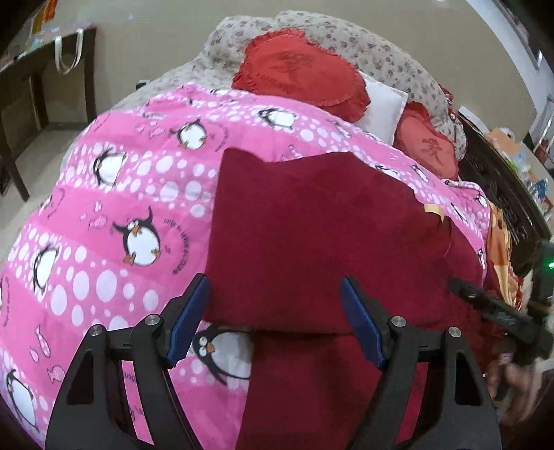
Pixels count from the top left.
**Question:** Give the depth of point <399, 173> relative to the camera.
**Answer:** 0.304 metres

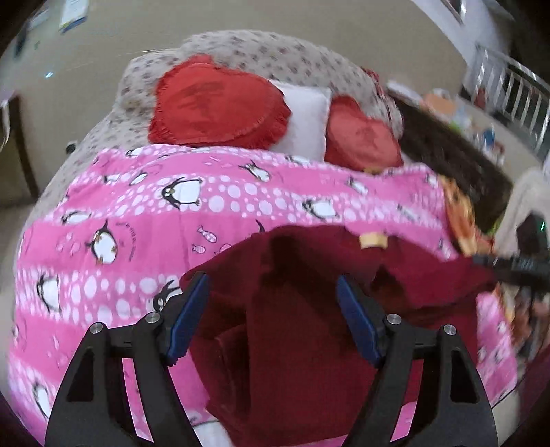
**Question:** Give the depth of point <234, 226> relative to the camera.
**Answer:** 0.235 metres

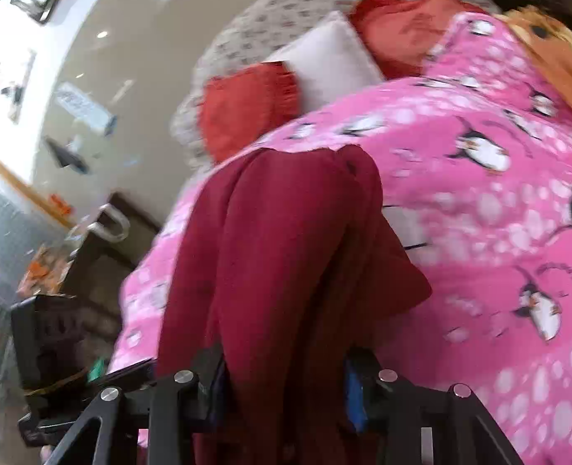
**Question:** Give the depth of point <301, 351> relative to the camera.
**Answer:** 0.085 metres

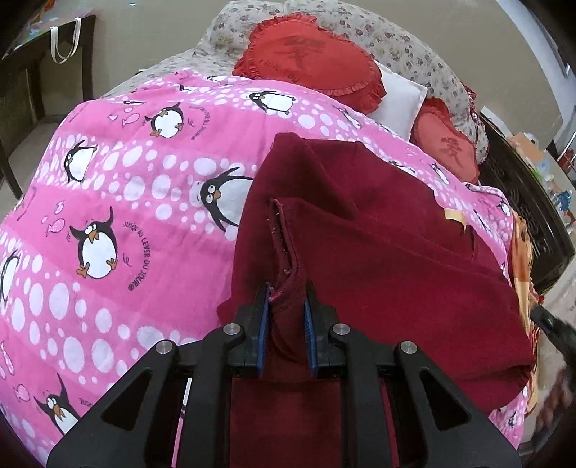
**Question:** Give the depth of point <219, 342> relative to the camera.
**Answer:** 0.068 metres

